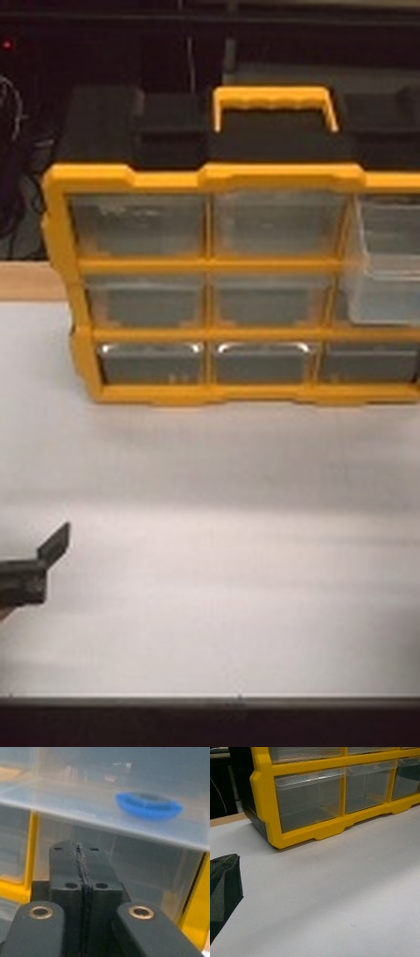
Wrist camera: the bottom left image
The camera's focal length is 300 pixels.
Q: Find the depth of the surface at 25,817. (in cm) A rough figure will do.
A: 22 cm
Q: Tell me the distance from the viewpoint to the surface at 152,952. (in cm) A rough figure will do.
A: 6 cm
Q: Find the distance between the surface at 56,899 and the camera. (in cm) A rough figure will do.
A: 9 cm
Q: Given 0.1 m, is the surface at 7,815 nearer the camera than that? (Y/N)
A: N
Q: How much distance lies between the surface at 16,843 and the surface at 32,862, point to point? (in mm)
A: 19 mm
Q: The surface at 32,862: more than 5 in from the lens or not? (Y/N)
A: Y
